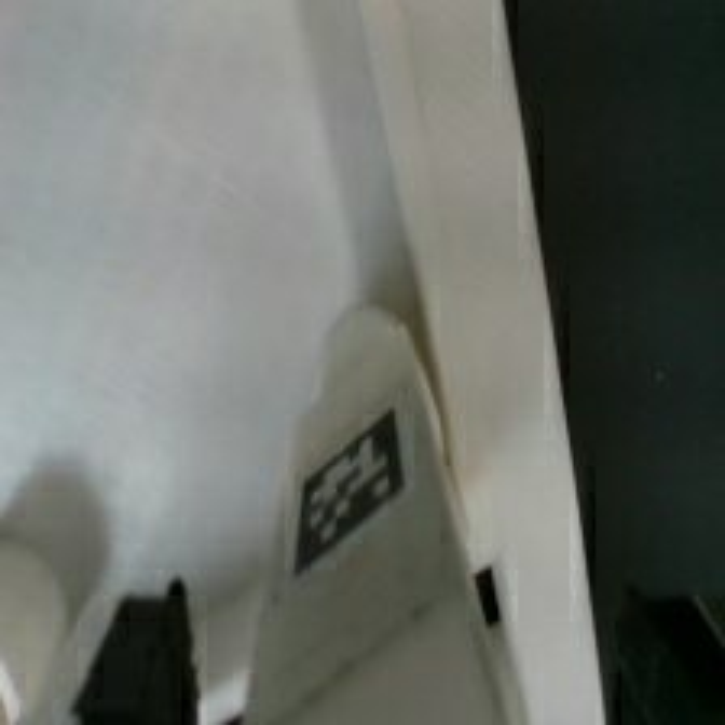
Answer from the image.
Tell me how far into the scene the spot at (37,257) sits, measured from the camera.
The camera is 13.9 cm from the spot at (37,257).

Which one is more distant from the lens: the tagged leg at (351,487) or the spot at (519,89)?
Probably the spot at (519,89).

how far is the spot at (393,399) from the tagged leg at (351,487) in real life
About 1.7 cm, straight-line.

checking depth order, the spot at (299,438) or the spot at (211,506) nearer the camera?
The spot at (299,438), by the look of it.

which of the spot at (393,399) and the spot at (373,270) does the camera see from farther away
The spot at (373,270) is the more distant one.

